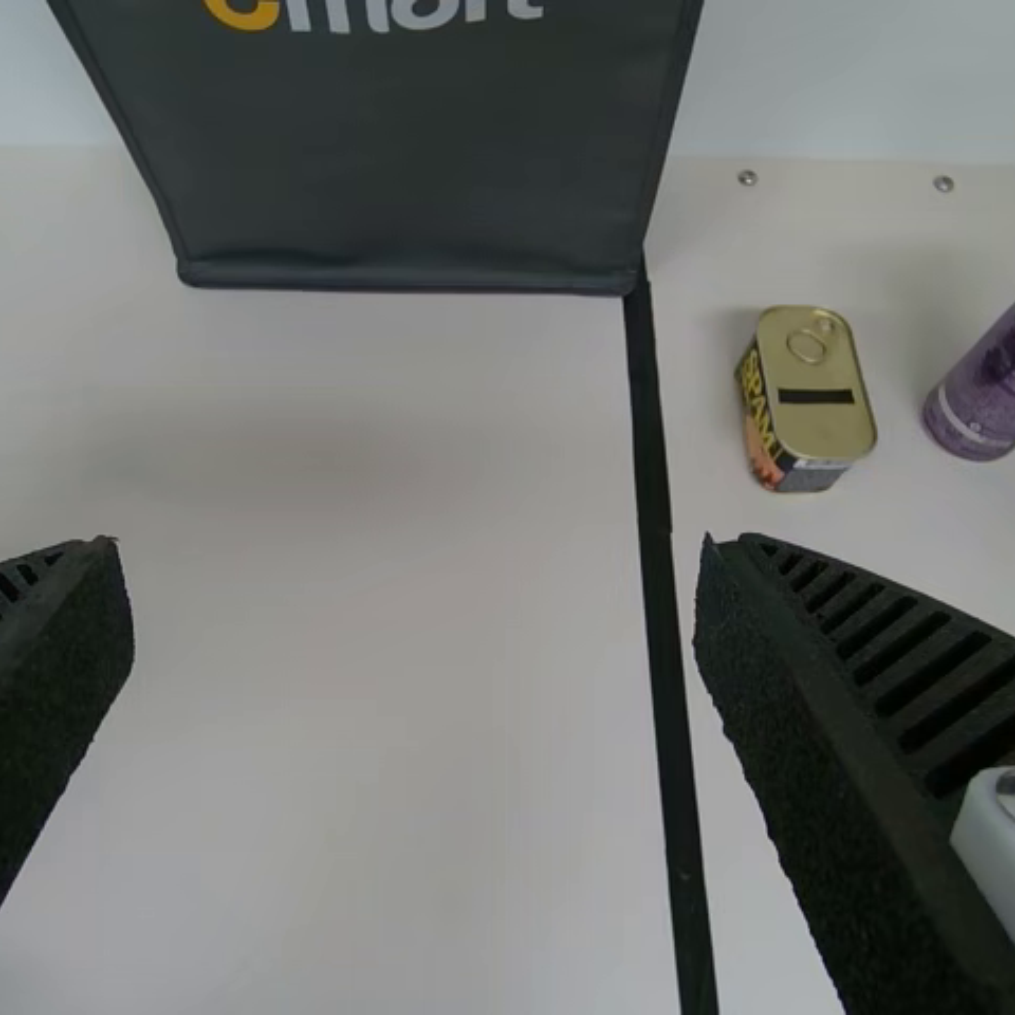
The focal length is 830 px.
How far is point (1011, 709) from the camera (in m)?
0.076
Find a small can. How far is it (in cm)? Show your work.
Position in the image: (806, 411)
Edges: (785, 307), (821, 490)
Size in the image = sqrt((821 - 785)^2 + (490 - 307)^2) = 187 px
Real size ≈ 11.0 cm
Distance from the camera = focal length * real size / size in the image = 830 * 11.0 / 187 = 48.8 cm
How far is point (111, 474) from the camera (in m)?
0.480
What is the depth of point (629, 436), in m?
0.496
